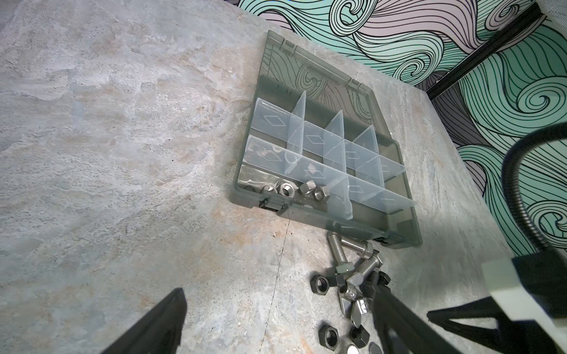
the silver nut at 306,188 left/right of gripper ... right
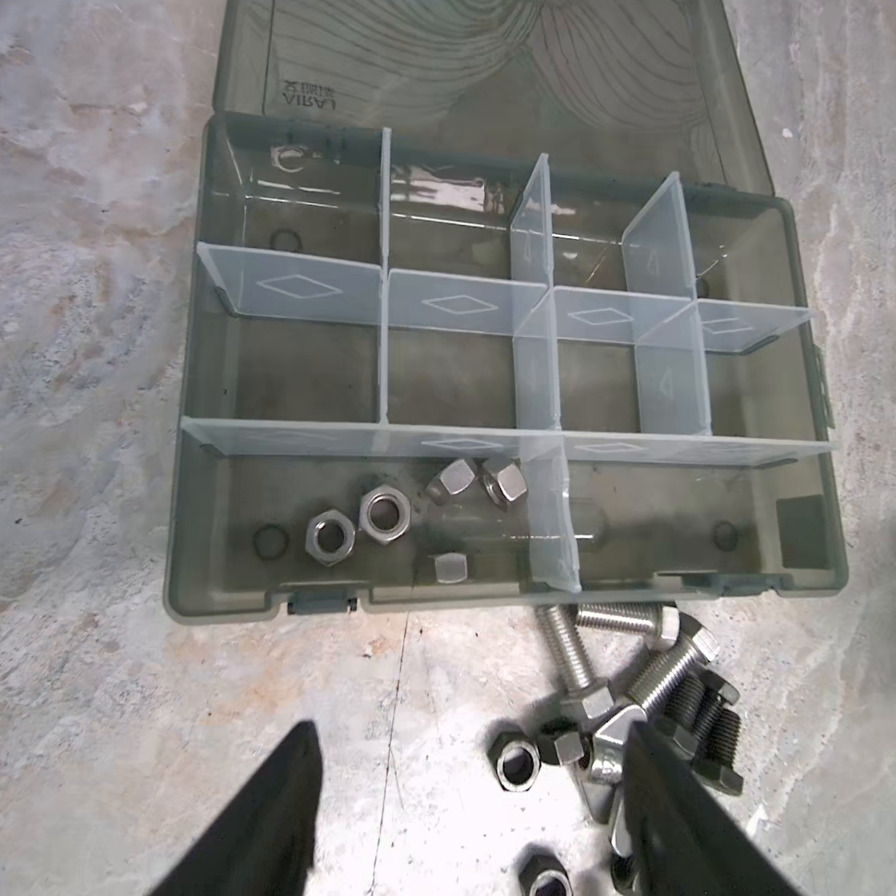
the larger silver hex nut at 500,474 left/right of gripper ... right
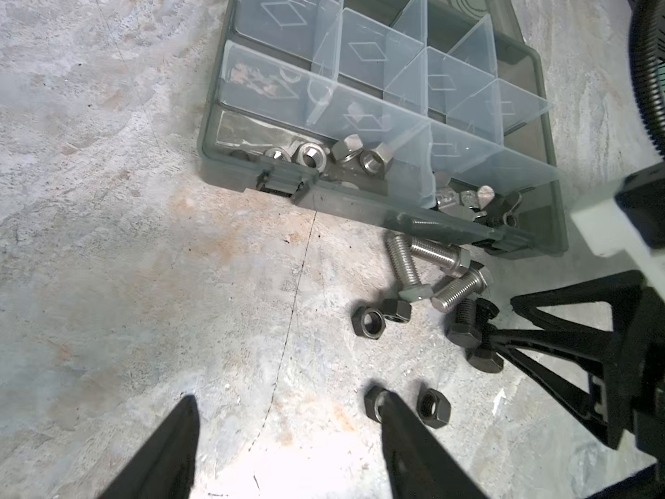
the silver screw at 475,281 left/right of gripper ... right
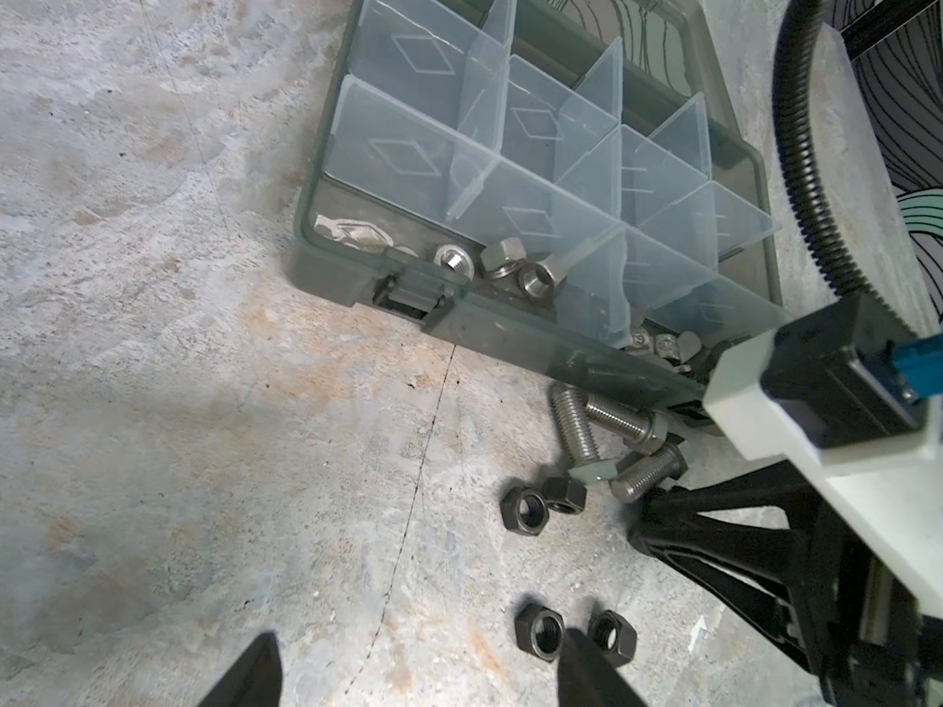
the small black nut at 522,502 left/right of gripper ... right
